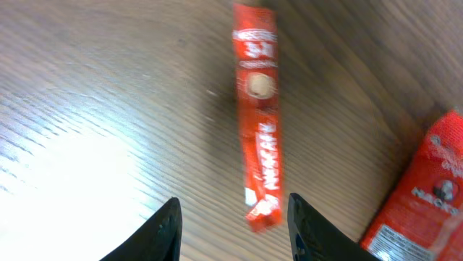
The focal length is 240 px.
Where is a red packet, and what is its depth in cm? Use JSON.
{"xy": [255, 32], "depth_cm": 14.1}
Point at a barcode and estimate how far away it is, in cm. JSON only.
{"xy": [391, 246], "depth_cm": 18.8}
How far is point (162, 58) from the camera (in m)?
0.15
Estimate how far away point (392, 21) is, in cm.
18.5
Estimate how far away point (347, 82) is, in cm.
18.3
